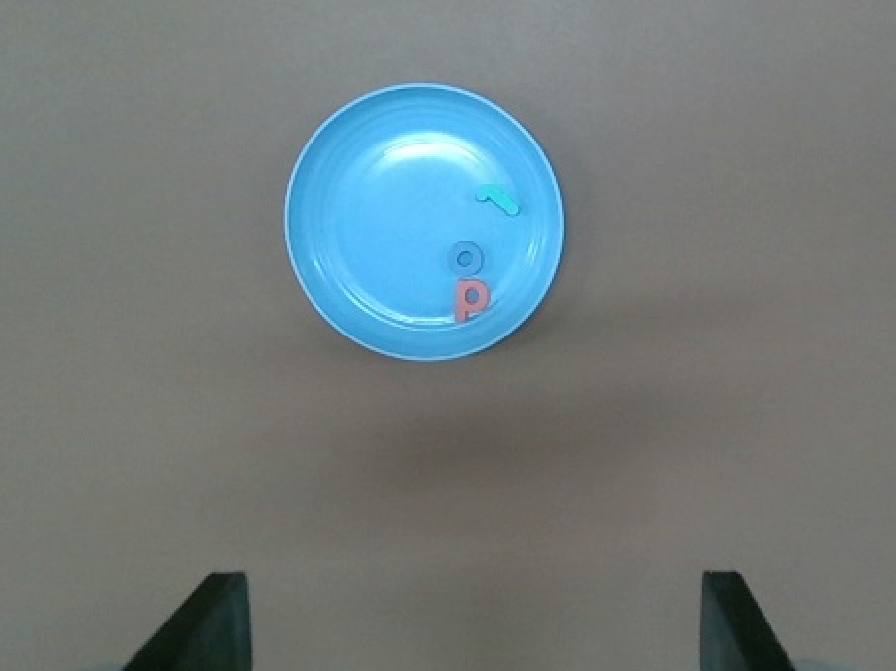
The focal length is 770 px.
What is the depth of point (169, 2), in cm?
53.4
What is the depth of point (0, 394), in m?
0.583
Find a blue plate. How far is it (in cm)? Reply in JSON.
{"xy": [426, 210], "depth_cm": 56.2}
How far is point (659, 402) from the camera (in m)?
0.598
